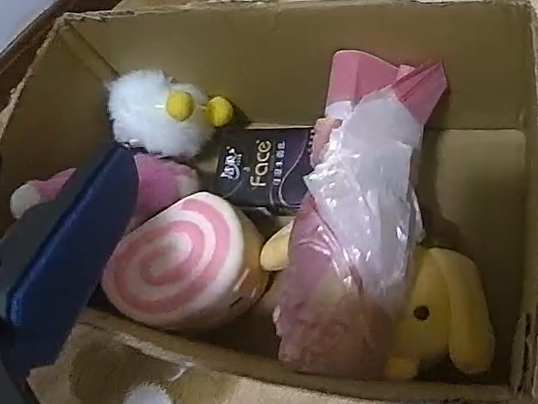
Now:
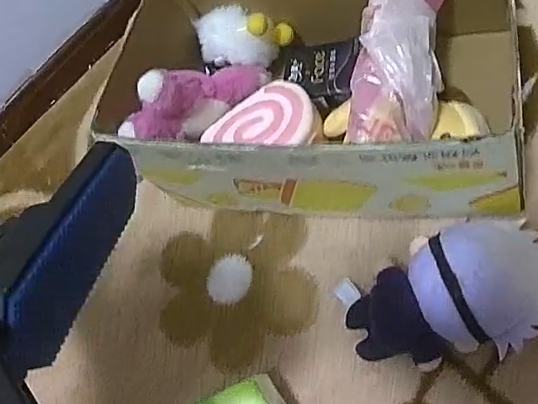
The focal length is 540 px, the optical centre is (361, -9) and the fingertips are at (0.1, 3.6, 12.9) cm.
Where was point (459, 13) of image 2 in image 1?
[457, 108]
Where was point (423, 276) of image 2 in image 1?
out of view
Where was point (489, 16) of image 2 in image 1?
[497, 115]
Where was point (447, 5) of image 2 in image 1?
[440, 107]
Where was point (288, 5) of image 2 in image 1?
[226, 75]
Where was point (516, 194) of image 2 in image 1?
[510, 388]
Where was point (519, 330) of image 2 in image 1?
out of view
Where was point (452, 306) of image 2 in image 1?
out of view
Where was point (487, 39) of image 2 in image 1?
[494, 140]
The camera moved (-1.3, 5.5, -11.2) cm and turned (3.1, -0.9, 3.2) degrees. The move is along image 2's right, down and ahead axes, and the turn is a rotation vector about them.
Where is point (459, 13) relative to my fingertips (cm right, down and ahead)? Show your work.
Same point in image 1: (457, 108)
Lens distortion: small
Corrected for the turn = (457, 108) rotated by (-3.1, 0.9, -3.2) degrees = (474, 133)
Shift in y = 133 − 13 = 120 px
Pixels from centre = 133 − (-9) = 142 px
Depth = (focal length × move down − pixels from centre × move ahead) ÷ shift = (540 × 5.5 − 142 × (-11.2)) ÷ 120 = (2970 − (-1590.4)) ÷ 120 = 4560.4 ÷ 120 = 38.0 cm
Right of the camera = (x − centre x) × depth ÷ focal length = (459 − 361) × 38.0 ÷ 540 = 6.9 cm
Down from the camera = (y − centre y) × depth ÷ focal length = (13 − (-9)) × 38.0 ÷ 540 = 1.5 cm
From the fingertips = (right, down, depth) − fingertips = (6.9, 1.5, 38.0) − (0.1, 3.6, 12.9) = (6.8, -2.1, 25.1) cm
Between the fingers? no
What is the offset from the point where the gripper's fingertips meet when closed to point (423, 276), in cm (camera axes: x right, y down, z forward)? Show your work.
Same point in image 1: out of view, so can't triangulate
Estimated depth ≈ 24.1 cm
Right of the camera ≈ 3.1 cm
Down from the camera ≈ 14.2 cm
From the fingertips = (right, down, depth) − fingertips = (3.1, 14.2, 24.1) − (0.1, 3.6, 12.9) = (3.0, 10.6, 11.2) cm
Between the fingers? no
